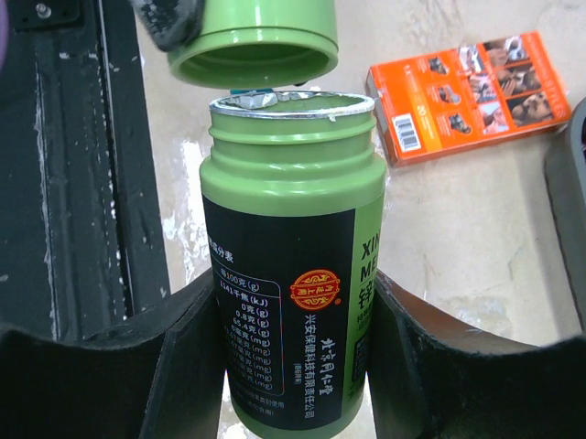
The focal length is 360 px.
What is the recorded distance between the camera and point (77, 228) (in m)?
0.333

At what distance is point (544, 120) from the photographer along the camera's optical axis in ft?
1.098

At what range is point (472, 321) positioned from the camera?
0.323 metres

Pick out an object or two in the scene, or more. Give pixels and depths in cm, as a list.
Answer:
- uncapped green bottle [293, 183]: 7.7 cm

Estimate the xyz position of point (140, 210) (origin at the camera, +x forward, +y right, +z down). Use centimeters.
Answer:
(34.2, -15.2, -1.4)

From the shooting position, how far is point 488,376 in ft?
0.157

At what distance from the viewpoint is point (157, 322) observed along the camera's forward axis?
0.083 metres

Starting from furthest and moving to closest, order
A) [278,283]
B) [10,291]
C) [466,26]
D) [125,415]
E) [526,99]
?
[466,26], [526,99], [10,291], [278,283], [125,415]

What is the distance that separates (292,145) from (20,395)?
5.8 cm

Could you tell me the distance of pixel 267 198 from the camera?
0.077 m

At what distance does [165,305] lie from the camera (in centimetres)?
9.6

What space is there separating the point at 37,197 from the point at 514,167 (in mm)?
460

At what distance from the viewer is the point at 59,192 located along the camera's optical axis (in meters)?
0.339

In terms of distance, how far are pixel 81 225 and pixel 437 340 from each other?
0.351 m

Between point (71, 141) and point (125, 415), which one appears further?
point (71, 141)

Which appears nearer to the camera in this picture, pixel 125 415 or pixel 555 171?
pixel 125 415

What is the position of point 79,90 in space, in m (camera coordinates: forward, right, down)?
(0.362, -0.225, -0.137)

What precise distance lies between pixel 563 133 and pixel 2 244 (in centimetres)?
51.2
